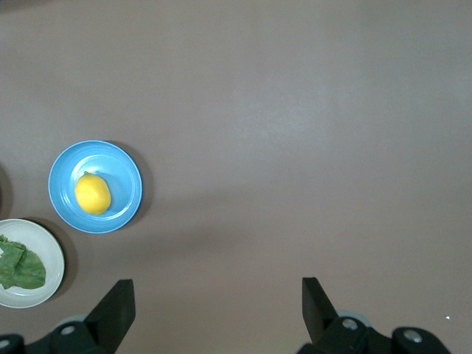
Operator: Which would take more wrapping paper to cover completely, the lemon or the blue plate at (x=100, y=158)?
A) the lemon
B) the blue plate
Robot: B
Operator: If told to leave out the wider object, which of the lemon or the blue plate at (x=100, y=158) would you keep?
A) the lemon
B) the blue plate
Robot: A
